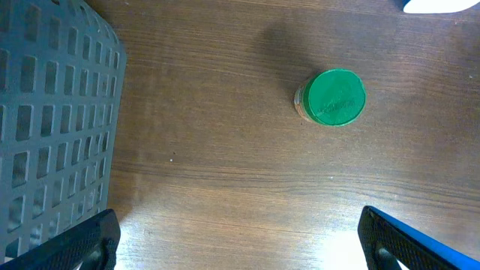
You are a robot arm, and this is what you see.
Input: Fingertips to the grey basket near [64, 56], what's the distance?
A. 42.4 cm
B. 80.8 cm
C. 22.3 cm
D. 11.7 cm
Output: C. 22.3 cm
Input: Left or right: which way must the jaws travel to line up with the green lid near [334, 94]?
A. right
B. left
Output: A. right
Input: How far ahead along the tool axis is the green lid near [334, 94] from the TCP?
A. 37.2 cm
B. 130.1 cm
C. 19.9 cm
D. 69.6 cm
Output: C. 19.9 cm
